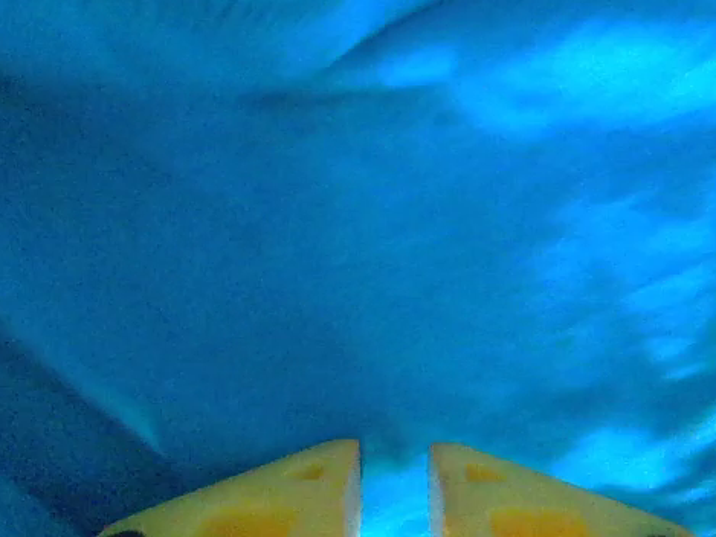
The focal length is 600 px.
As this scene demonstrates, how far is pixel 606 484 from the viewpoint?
0.398 ft

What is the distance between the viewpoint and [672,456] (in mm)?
129

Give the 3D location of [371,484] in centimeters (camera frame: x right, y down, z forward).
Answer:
(0.2, 3.7, 10.4)

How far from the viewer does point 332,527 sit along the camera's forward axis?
6.6cm

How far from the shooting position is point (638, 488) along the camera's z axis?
12.7 centimetres

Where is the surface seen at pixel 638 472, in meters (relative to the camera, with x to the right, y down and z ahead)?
(0.061, 0.044, 0.126)

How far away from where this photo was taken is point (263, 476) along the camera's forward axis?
0.254 feet

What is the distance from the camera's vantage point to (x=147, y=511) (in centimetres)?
6.9

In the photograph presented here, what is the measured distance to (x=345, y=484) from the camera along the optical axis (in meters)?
0.076

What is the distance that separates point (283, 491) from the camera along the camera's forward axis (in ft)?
0.243

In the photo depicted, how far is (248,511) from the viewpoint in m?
0.072
